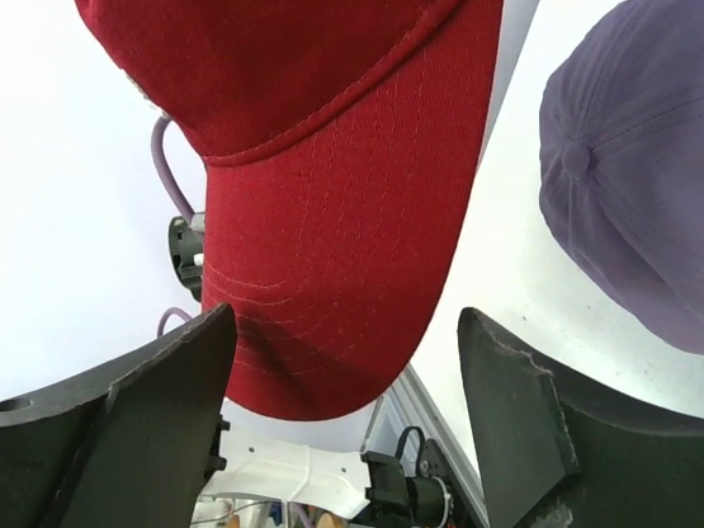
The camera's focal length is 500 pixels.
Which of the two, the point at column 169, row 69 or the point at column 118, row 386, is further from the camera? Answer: The point at column 169, row 69
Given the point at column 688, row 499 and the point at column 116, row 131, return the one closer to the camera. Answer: The point at column 688, row 499
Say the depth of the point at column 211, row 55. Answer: 0.111 m
